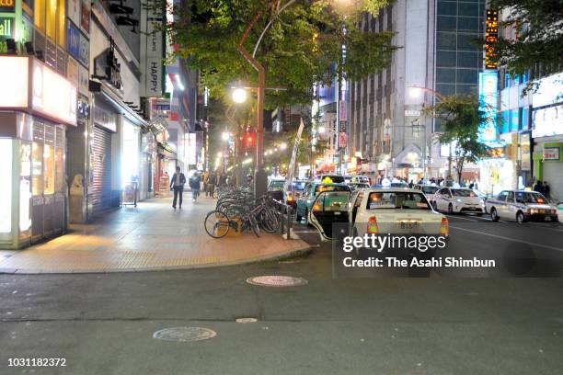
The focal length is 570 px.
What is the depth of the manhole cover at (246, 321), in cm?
700.8
